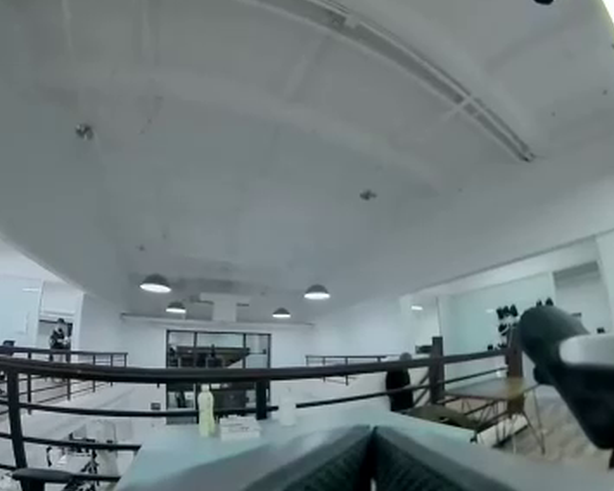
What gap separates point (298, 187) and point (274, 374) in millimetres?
3279

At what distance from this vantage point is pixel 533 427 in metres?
1.911

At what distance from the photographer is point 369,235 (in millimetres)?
5539

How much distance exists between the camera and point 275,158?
3684 millimetres

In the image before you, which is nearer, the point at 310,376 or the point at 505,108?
the point at 310,376

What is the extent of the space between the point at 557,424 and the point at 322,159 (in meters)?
4.744

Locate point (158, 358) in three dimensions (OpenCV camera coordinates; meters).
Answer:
(-4.588, 3.156, 7.162)

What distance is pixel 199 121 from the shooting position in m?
3.090

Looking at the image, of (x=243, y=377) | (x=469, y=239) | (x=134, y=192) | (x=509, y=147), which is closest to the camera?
(x=243, y=377)

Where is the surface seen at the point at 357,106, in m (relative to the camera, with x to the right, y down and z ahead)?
(0.503, -1.582, 2.839)

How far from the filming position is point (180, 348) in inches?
278.71

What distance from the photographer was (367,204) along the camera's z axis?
15.001 ft

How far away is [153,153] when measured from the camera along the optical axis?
347.9cm

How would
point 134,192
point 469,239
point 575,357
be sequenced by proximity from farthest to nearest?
point 134,192
point 469,239
point 575,357

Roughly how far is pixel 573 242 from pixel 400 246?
299.8cm

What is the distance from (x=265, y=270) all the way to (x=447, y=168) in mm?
5026

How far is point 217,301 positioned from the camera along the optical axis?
6953 mm

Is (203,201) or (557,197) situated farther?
(203,201)

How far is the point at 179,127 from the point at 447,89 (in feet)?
9.846

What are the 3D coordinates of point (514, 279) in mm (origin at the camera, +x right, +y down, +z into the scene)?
(4084, 530, 4157)

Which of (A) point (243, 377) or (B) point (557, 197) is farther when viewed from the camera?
(B) point (557, 197)

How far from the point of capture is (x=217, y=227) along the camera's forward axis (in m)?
5.259

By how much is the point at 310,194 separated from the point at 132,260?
4605mm
